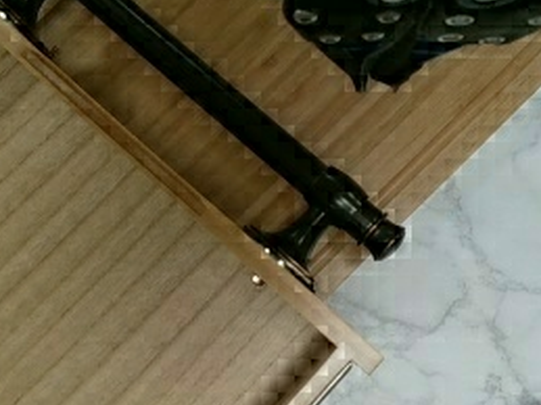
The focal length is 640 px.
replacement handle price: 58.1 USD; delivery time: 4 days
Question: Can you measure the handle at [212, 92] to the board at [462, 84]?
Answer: 6.7 inches

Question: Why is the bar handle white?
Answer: The bar handle is actually black, not white.

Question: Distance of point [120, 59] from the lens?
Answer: 17.8 inches

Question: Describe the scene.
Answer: A black bar handle is mounted on the edge of a wooden drawer or panel, seen at a tilted angle. More wood lies behind it, and a white marbled surface with grey veins is on the right. A dark, shiny object with rows of pale spots shows at the top.

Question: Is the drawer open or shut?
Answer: Open

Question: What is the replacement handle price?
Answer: The replacement handle price is 58.1 USD.

